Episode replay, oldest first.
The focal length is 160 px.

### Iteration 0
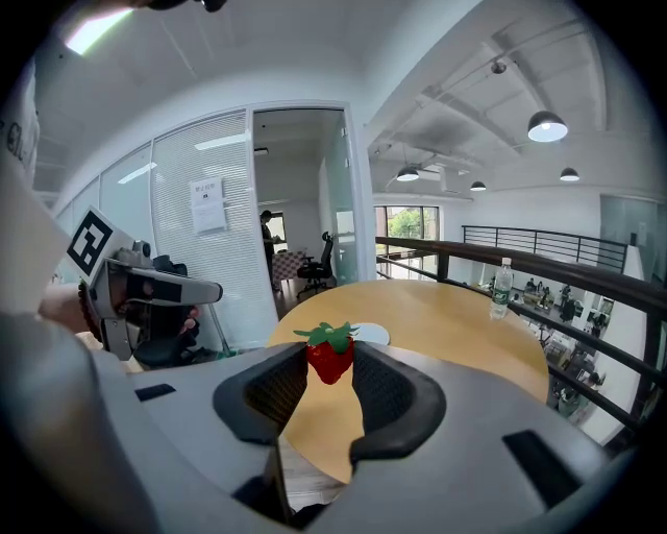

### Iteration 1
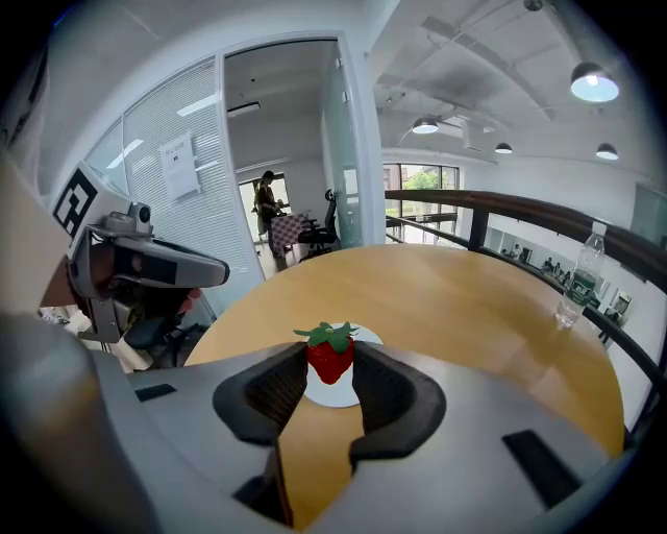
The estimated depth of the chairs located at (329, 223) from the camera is 2.23 m.
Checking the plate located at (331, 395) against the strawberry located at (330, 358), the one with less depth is the strawberry.
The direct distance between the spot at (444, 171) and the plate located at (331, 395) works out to 6.63 m.
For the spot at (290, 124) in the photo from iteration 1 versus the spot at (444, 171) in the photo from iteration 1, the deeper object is the spot at (444, 171) in the photo from iteration 1.
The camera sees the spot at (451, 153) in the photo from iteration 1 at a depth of 3.59 m.
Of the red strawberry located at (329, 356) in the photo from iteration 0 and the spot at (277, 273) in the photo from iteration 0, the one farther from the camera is the spot at (277, 273) in the photo from iteration 0.
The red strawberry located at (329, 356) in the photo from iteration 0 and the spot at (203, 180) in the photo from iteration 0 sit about 1.71 m from each other.
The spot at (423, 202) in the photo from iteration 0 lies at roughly 5.22 m from the camera.
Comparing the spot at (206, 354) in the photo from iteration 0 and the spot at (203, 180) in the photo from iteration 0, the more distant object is the spot at (206, 354) in the photo from iteration 0.
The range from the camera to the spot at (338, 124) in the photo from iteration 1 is 1.16 m.
